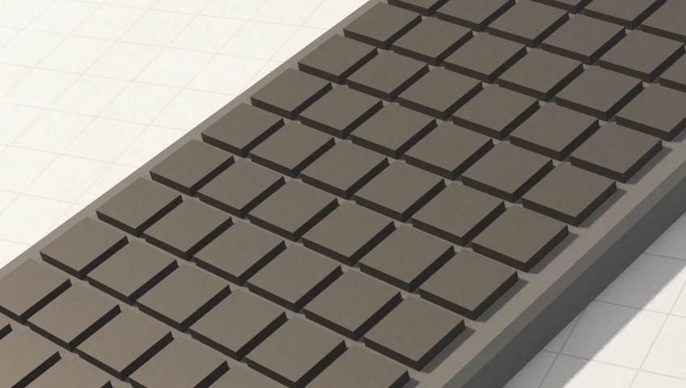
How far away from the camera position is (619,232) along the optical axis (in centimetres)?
39.9

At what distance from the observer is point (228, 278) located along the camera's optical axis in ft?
1.346

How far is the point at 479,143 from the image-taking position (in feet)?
1.414

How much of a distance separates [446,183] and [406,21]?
0.077 metres

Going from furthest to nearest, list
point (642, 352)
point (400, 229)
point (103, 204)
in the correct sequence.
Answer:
point (103, 204) → point (400, 229) → point (642, 352)

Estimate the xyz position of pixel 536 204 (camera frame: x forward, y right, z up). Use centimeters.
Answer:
(40.7, 4.6, -0.3)

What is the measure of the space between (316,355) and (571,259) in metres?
0.063

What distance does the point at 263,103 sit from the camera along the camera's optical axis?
18.39 inches

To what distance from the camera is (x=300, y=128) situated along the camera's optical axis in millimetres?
452

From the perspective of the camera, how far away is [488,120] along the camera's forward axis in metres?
0.438

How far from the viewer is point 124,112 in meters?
0.509

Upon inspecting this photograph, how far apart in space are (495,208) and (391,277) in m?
0.032

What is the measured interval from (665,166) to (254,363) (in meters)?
0.112

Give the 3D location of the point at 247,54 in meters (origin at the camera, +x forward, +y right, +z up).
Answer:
(0.522, -0.029, 0.042)

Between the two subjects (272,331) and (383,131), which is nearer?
(272,331)

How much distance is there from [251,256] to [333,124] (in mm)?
55

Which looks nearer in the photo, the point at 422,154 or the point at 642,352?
the point at 642,352

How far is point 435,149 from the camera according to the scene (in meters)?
0.433

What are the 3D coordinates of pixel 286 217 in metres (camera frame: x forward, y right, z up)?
(0.422, -0.014, -0.006)

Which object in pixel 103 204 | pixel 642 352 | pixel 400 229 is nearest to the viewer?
pixel 642 352

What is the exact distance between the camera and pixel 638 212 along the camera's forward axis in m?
0.403

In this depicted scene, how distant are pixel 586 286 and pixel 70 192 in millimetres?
159
